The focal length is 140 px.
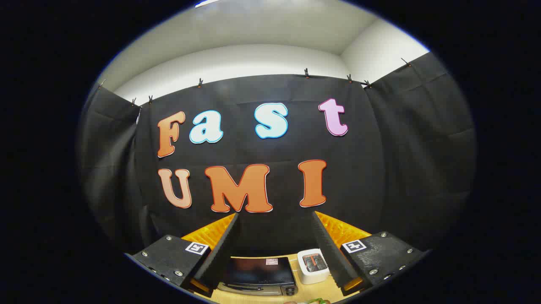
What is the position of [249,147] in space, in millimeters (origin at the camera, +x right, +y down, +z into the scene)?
(-130, -61, 693)

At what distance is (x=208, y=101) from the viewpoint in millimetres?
747

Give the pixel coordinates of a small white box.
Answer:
[313, 265]

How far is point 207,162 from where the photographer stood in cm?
67.2

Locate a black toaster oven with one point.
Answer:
(258,273)

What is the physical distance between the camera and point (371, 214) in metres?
0.671

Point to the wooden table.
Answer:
(312, 291)

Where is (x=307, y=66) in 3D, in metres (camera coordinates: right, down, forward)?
(0.299, -0.961, 0.971)

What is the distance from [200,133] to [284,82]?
645 mm

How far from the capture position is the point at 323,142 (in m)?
0.725

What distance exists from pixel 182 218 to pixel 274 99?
102.6cm

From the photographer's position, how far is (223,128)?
0.710 meters

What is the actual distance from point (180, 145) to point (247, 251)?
82.4 centimetres

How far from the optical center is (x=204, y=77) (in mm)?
885

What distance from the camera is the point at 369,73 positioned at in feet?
2.669

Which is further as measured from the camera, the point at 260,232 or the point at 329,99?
the point at 329,99

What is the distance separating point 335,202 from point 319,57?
5.001ft

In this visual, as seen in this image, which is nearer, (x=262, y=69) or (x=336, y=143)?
(x=336, y=143)

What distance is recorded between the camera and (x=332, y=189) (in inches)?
27.25

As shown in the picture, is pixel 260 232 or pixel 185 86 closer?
pixel 260 232
